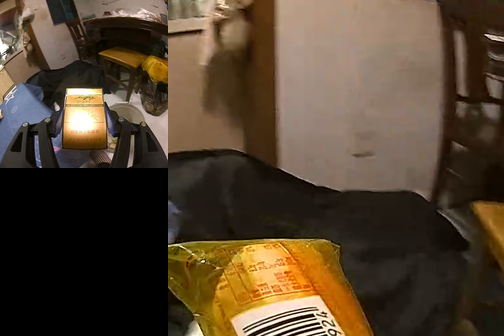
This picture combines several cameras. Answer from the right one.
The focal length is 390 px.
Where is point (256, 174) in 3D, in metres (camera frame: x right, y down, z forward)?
(-0.237, 0.014, 1.174)

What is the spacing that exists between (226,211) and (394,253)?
1.510ft

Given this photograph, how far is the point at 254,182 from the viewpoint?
3.736ft

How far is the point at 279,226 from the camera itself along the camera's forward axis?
1.125 meters

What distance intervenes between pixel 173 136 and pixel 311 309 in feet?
4.762

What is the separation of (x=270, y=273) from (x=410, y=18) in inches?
55.26

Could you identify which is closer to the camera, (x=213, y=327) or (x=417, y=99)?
(x=213, y=327)

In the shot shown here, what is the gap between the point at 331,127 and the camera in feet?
4.466

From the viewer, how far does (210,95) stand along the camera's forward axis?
1.419m

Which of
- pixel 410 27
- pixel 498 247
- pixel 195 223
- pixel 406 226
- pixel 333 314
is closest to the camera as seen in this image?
pixel 333 314

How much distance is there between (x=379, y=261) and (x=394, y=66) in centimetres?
75.7

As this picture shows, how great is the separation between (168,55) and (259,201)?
0.671 meters

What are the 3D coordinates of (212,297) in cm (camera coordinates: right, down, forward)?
(-3.4, 3.5, 10.0)

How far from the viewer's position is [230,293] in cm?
9.8

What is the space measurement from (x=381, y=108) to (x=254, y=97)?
0.449 m

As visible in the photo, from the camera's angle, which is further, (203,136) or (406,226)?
(203,136)

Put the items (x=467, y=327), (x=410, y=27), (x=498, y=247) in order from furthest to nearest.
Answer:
1. (x=410, y=27)
2. (x=467, y=327)
3. (x=498, y=247)

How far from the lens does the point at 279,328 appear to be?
0.289ft

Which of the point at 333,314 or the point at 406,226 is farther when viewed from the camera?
the point at 406,226

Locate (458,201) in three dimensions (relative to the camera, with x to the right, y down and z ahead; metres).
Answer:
(0.556, 0.133, 1.726)

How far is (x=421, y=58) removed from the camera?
142.2 cm

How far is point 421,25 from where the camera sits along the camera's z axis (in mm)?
1372

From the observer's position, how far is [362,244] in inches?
38.78
